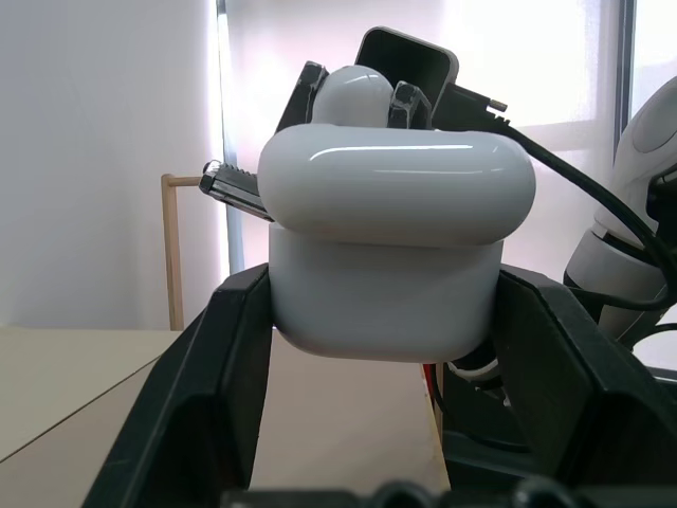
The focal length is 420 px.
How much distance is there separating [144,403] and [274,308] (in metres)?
0.037

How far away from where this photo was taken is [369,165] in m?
0.071

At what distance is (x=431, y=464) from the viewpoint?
354 mm

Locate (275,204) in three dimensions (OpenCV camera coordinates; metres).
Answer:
(-0.011, -0.009, 0.076)

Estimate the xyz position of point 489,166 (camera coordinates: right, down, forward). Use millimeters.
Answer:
(26, -15, 71)

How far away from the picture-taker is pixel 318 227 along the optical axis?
0.249ft

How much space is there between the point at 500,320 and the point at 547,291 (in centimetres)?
1.5

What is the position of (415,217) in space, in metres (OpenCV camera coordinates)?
(0.013, -0.007, 0.073)

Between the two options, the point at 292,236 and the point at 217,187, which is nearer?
the point at 292,236

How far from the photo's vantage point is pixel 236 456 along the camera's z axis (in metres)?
0.067

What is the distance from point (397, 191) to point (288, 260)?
0.091ft

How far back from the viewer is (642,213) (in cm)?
23.5

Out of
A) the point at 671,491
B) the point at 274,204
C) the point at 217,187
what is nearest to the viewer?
the point at 671,491

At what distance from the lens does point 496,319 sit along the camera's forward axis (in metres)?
0.091

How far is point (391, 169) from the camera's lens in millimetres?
71

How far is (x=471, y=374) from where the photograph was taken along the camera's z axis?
283 millimetres

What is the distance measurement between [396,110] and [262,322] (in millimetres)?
66

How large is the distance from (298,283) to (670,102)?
242 millimetres

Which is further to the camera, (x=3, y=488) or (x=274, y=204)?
(x=3, y=488)

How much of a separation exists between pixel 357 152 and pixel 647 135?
23.4cm

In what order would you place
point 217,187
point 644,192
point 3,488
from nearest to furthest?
1. point 217,187
2. point 644,192
3. point 3,488

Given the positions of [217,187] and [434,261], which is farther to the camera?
[217,187]

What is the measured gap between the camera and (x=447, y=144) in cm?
7.3
